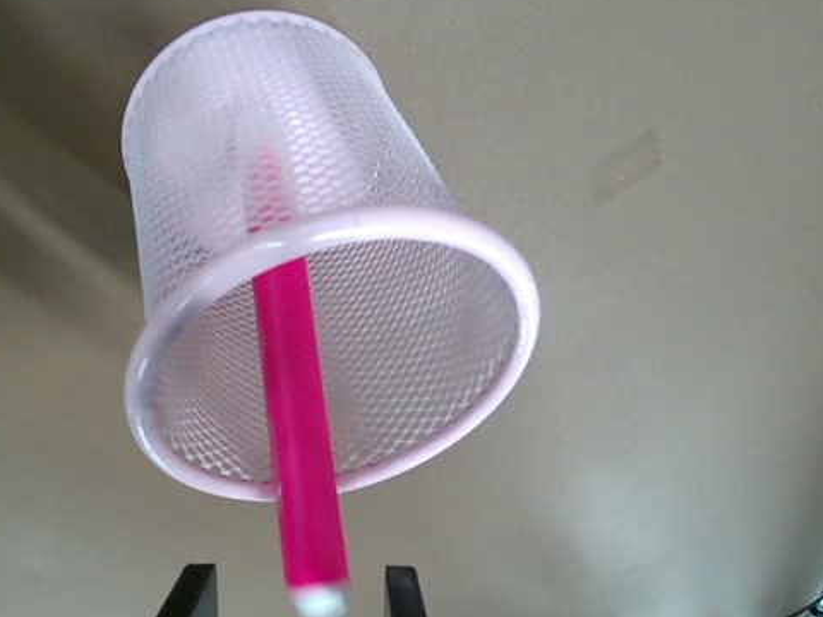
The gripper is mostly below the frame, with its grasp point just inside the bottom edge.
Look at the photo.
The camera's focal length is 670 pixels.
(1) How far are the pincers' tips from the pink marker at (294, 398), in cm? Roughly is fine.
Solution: Approximately 5 cm
